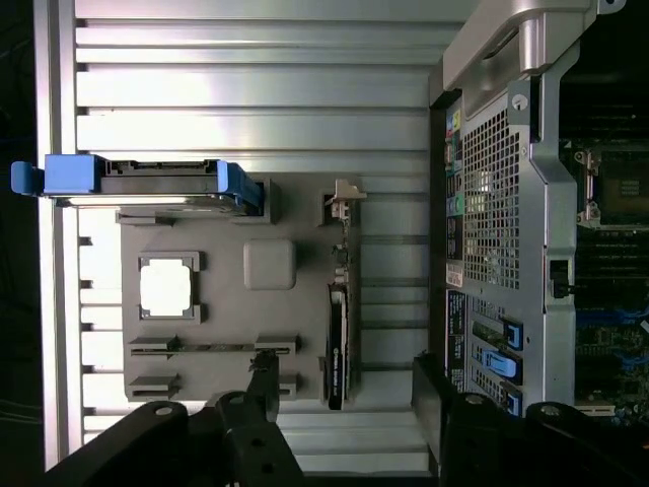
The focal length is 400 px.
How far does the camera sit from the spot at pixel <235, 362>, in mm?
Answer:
Looks like 364 mm.
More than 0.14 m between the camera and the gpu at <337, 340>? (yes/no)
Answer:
Yes.
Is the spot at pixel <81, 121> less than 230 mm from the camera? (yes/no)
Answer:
No.
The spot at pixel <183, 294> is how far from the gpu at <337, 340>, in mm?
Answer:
About 146 mm apart.
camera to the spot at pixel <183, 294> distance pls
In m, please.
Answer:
Estimated at 0.347 m.
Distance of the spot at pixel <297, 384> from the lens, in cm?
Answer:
36.6 cm from the camera.
